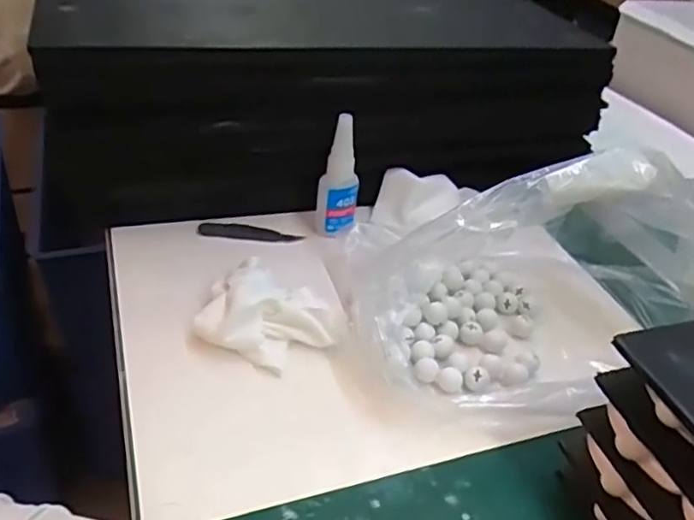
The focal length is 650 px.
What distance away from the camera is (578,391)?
40.4 centimetres

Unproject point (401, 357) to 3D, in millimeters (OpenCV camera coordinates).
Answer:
(36, 64, 428)

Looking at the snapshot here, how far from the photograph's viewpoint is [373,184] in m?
0.59

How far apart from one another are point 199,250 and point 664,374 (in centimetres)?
35.1

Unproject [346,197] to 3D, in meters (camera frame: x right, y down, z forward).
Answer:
(-0.001, -0.052, 0.535)

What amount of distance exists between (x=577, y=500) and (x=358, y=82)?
336 mm

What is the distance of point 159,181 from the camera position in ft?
1.73

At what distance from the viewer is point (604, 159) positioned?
43.4 centimetres

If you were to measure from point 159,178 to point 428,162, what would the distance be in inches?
9.46

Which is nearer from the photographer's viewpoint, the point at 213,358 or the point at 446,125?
the point at 213,358

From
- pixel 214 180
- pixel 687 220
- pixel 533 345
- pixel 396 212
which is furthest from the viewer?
pixel 396 212

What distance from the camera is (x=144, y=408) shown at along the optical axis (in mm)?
417

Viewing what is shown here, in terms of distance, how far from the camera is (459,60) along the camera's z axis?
0.55 metres

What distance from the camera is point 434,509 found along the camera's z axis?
355mm

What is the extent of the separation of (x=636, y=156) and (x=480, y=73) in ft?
0.58

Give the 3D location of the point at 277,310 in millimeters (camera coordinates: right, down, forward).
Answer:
(-47, 35, 443)

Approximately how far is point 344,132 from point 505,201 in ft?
0.49

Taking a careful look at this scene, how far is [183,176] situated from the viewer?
518 mm

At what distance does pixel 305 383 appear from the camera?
1.372 feet

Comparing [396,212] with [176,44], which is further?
[396,212]

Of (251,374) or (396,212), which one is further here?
(396,212)

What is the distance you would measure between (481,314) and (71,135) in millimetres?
335

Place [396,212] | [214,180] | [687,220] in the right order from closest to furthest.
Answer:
[687,220] → [214,180] → [396,212]
